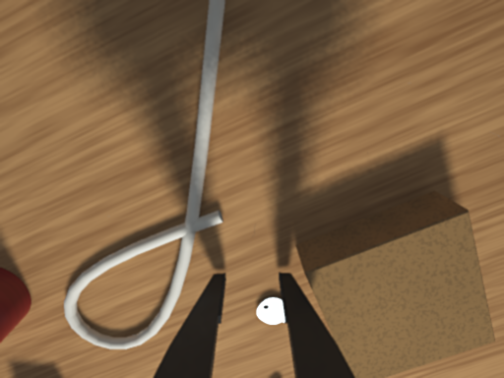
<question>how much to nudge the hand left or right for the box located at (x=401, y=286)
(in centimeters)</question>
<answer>right 7.5cm</answer>
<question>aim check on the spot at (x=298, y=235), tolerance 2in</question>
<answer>yes</answer>
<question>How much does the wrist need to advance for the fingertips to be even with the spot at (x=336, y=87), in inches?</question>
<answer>0.3in</answer>
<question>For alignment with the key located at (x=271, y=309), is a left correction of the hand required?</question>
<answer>no</answer>
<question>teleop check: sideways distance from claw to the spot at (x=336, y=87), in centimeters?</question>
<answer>right 4.0cm</answer>
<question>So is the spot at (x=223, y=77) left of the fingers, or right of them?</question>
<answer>left</answer>
